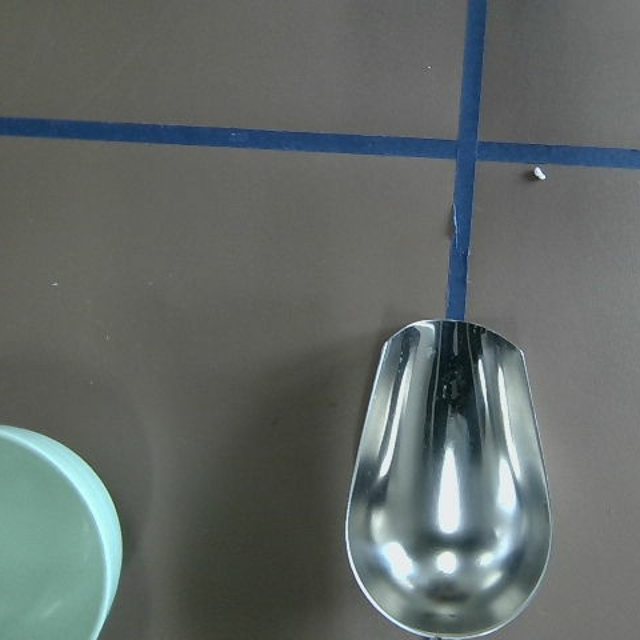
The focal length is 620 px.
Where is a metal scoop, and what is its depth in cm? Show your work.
Location: (448, 516)
Endpoints: (355, 471), (545, 487)
Span in pixels = √((545 − 355)² + (487 − 471)²) = 191 px
Physical span ≈ 9.4 cm
Distance = focal length × physical span / span in pixels = 620 × 9.4 / 191 = 30.5 cm
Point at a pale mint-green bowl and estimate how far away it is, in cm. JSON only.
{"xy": [36, 530], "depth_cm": 33.2}
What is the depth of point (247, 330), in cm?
32.9
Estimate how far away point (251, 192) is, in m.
0.33
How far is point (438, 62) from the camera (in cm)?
32.1
